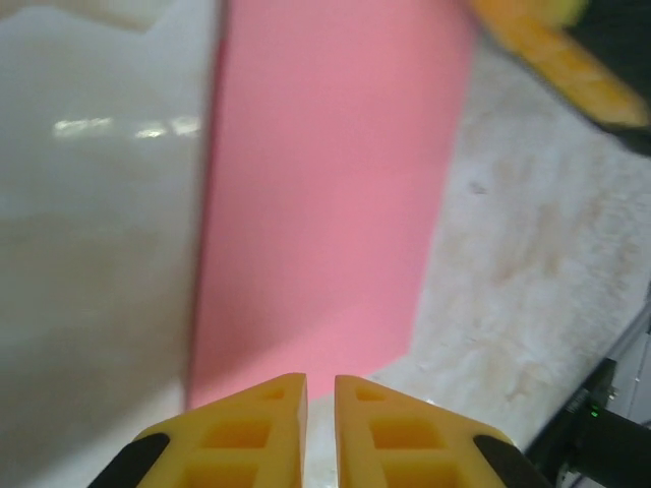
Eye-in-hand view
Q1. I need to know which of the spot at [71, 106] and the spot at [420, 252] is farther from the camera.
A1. The spot at [420, 252]

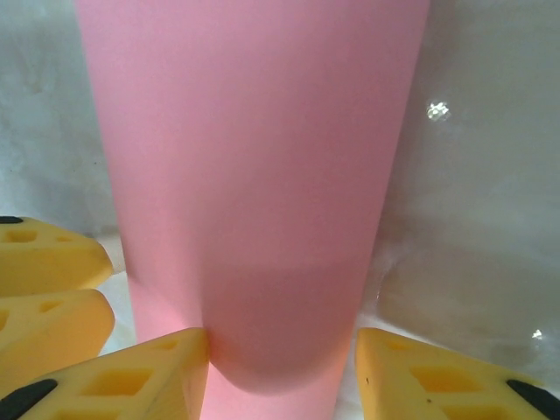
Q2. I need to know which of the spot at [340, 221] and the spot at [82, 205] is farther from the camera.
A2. The spot at [82, 205]

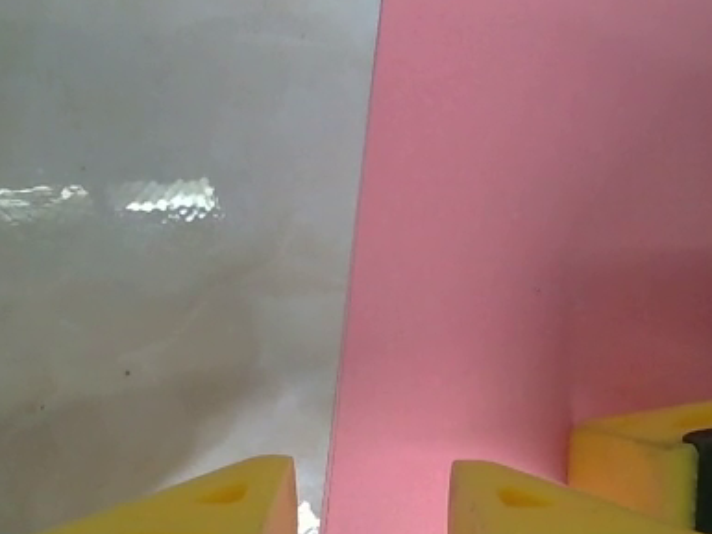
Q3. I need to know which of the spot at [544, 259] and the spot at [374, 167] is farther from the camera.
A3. The spot at [544, 259]

